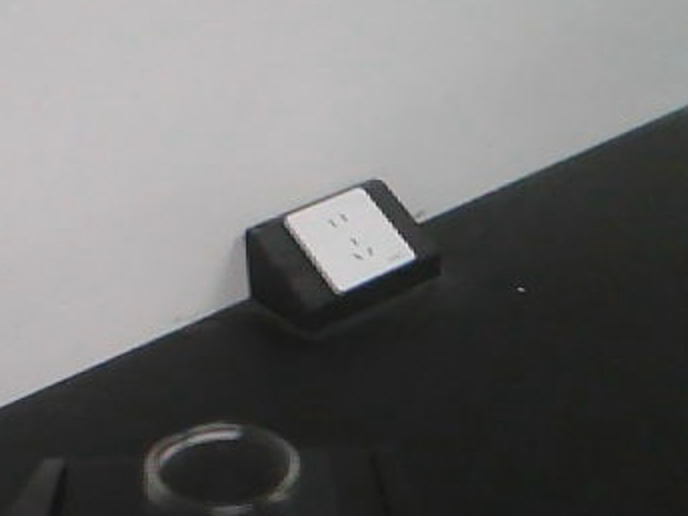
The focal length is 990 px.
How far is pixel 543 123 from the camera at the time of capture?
1.025 meters

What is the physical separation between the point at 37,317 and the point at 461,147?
441 millimetres

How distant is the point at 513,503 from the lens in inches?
24.50

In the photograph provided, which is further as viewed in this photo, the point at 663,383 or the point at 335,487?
the point at 663,383

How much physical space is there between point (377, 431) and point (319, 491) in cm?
57.9

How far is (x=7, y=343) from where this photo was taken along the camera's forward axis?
0.713 meters

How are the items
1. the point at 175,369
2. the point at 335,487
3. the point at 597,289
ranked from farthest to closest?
the point at 597,289 > the point at 175,369 > the point at 335,487

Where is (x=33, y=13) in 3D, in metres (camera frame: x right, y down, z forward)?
(-0.206, -0.164, 0.643)

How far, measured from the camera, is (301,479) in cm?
11.8

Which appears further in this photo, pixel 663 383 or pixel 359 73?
pixel 359 73

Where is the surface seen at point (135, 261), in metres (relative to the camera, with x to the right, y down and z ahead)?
(-0.164, 0.002, 0.764)

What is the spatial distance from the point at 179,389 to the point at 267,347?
83 mm

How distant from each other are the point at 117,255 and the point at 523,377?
31.6cm

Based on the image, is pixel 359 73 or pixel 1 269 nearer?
pixel 1 269

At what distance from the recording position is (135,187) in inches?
29.15

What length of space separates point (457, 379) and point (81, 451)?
27.7 centimetres

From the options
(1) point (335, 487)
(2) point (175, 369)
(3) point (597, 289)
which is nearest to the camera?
(1) point (335, 487)

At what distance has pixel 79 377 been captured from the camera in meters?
0.757

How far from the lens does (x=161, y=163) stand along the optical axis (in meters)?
0.748

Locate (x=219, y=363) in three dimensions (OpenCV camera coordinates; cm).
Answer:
(-9.7, 8.3, 76.7)

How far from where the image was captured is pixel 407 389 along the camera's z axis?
72.8 centimetres

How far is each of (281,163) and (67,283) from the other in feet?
0.682

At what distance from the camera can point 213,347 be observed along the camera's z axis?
787 mm
